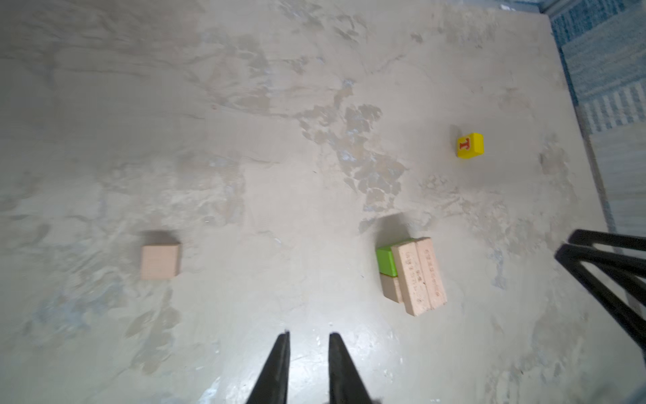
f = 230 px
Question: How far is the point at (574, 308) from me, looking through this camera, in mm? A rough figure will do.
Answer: 392

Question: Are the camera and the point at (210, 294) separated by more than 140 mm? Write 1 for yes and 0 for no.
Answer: 1

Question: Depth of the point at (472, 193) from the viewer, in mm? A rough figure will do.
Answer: 363

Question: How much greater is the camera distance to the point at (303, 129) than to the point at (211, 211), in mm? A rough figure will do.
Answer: 44

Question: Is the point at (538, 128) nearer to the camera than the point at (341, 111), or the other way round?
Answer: point at (341, 111)

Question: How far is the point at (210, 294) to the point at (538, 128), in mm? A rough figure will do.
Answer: 617

